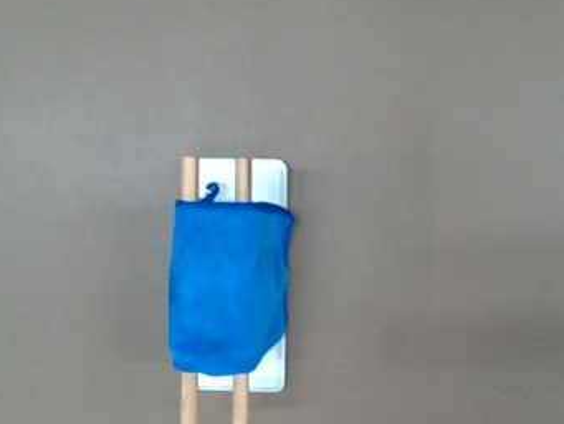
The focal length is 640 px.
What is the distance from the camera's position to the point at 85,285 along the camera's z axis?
689 millimetres

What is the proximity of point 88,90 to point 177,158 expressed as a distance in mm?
116

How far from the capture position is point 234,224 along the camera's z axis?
548mm

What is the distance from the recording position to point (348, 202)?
662mm

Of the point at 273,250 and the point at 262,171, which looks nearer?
the point at 273,250

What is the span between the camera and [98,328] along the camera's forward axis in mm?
689

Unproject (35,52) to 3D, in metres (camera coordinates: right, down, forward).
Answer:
(-0.255, -0.165, 0.685)

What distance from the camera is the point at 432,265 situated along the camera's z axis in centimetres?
65.6

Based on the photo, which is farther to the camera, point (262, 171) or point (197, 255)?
point (262, 171)

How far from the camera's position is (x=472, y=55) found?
646 mm

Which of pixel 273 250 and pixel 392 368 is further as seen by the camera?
pixel 392 368

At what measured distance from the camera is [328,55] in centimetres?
65.9

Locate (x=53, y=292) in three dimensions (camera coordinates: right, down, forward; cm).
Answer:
(-24.3, 8.6, 69.2)

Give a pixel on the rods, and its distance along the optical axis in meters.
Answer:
(191, 414), 0.554 meters

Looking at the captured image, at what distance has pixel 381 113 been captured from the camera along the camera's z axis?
0.66m

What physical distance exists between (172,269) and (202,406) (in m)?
0.21

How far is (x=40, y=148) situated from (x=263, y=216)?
27.5 centimetres

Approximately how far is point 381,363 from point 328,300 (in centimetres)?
8.7

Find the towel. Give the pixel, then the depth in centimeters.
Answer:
(224, 285), 54.6 centimeters
